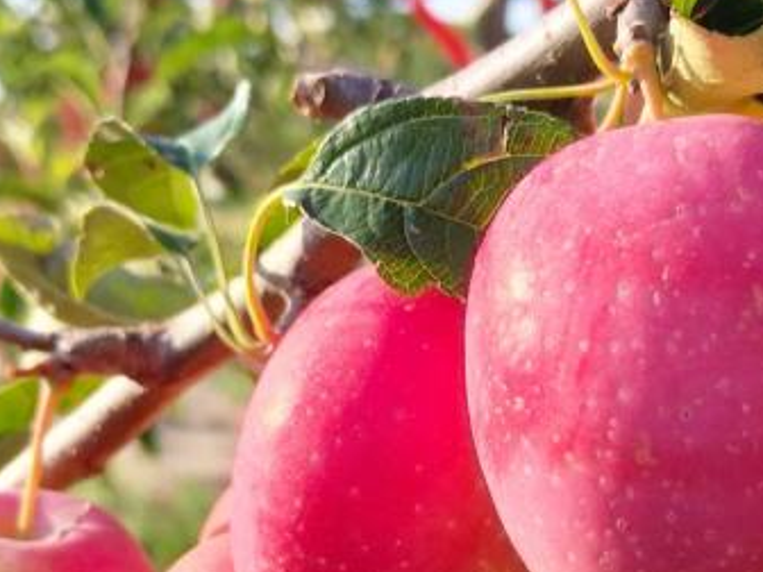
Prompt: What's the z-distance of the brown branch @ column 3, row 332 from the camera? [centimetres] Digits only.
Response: 27.9

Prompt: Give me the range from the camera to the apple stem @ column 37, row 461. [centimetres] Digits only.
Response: 29.0

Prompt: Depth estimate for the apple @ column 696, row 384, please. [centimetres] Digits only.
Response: 20.0

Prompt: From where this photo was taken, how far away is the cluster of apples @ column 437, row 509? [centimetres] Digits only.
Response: 22.9

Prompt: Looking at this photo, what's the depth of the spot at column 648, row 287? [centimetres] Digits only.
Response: 20.1

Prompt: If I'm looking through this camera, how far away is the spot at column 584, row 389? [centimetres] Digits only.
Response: 20.1

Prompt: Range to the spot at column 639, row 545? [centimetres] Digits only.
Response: 20.3

